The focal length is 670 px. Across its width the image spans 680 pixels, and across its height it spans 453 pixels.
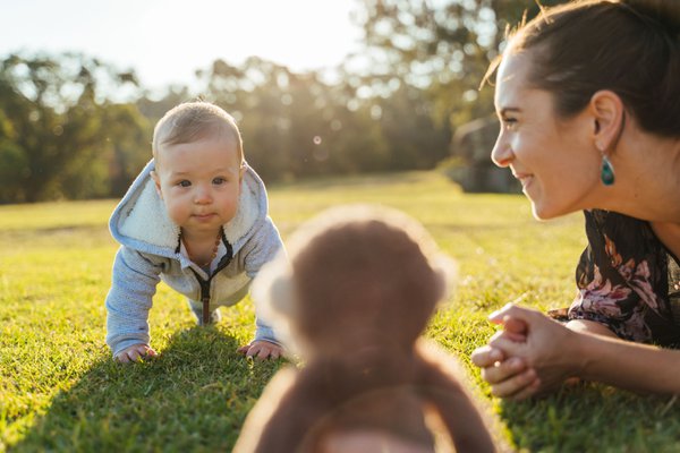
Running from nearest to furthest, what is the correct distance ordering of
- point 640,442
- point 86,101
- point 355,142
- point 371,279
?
1. point 371,279
2. point 640,442
3. point 86,101
4. point 355,142

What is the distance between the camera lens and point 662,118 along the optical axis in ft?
7.72

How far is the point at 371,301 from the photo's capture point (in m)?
1.53

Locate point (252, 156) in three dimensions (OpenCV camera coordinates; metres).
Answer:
(-5.80, -4.60, 44.16)

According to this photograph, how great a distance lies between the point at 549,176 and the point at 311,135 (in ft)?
153

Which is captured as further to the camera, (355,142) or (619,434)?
(355,142)

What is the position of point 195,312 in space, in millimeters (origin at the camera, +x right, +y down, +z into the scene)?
(-885, 524, 4094)

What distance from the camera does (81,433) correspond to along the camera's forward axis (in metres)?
2.14

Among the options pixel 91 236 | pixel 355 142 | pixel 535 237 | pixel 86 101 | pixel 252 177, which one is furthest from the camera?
pixel 355 142

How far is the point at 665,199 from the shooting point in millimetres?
2543

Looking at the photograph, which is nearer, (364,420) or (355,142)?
(364,420)

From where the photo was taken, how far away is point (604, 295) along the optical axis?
2854mm

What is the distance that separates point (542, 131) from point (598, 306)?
2.93 feet

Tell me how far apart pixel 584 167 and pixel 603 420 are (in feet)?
2.89

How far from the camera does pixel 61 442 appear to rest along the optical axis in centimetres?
208

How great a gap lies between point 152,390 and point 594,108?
1.97 meters

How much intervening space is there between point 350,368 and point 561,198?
1.29 metres

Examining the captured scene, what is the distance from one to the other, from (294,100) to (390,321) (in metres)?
50.5

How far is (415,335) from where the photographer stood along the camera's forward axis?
63.9 inches

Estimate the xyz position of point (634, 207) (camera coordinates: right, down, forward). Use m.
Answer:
(1.15, -0.07, 2.60)

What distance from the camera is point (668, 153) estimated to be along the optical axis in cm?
244

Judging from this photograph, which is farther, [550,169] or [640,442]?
[550,169]

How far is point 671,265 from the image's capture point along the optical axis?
283 cm
